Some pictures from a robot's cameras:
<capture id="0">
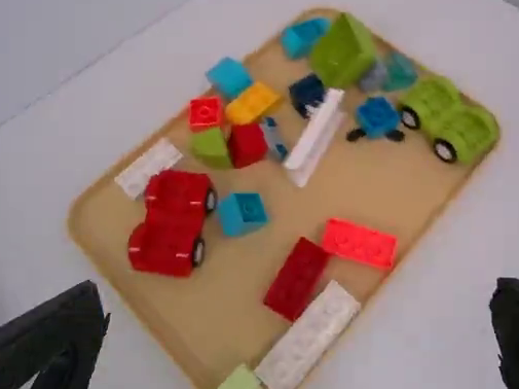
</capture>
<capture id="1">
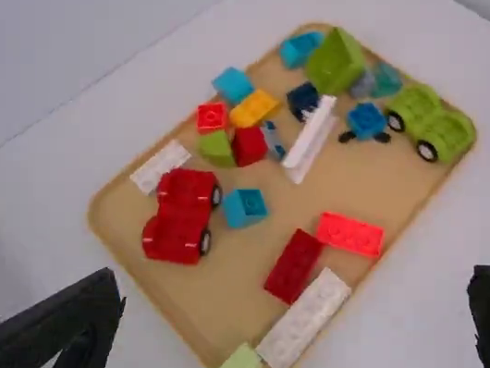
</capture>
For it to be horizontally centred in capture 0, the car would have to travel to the left.
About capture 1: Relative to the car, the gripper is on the left.
